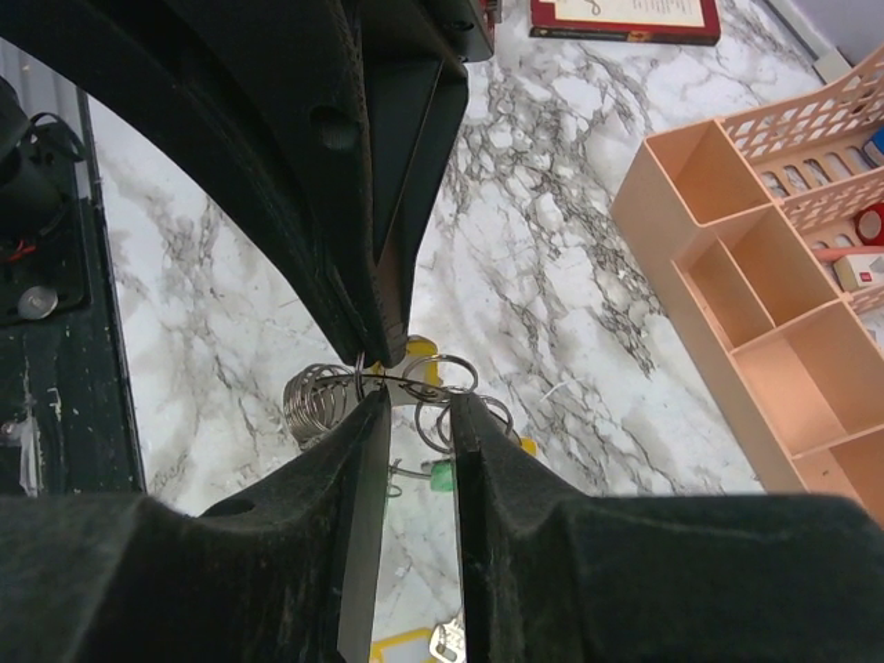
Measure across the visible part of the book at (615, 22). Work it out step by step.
Physical size ≈ 19.7 cm
Opposite edges: (531, 22), (718, 22)
Apparent size = 718 - 531 = 187 px
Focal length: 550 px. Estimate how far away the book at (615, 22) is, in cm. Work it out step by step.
Depth = focal length · physical size / apparent size = 550 · 19.7 / 187 = 57.9 cm
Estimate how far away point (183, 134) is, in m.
0.093
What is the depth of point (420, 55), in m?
0.120
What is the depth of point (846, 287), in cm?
44.3
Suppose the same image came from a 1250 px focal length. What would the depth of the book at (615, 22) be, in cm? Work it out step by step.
Depth = focal length · physical size / apparent size = 1250 · 19.7 / 187 = 131.7 cm
